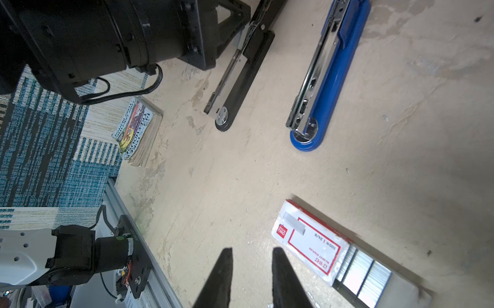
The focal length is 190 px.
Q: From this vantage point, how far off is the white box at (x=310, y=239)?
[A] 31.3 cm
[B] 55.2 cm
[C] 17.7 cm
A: C
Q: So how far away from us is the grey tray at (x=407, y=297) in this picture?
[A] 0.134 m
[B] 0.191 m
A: A
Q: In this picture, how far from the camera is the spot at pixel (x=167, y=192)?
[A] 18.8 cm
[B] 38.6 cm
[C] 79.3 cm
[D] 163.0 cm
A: B
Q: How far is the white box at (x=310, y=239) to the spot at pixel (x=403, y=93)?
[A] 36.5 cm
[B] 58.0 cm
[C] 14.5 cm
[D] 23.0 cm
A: C
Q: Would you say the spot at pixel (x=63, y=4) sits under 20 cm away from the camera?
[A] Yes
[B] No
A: A
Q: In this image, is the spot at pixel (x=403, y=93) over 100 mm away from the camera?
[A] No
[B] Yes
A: B
